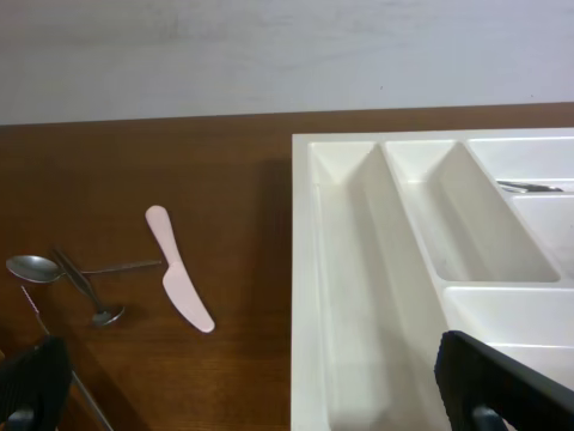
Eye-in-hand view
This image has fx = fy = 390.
(1) With the camera's rightward direction counted as positive, is the sideways correction the gripper needs to line up with the pale plastic knife @ column 178, row 287 positive or negative?
Solution: negative
(2) Which side of the photo, top or bottom, should a crop start from so that the handle @ column 157, row 217 disappears before the utensil @ column 107, row 315?
Solution: top
(3) If the photo were a map with north at the top, would the pale plastic knife @ column 178, row 287 be north of the handle @ column 157, row 217?
Solution: no
(4) Which side of the pale plastic knife @ column 178, row 287 is its near side to the gripper, left or right, as the camera sees it?
Solution: right
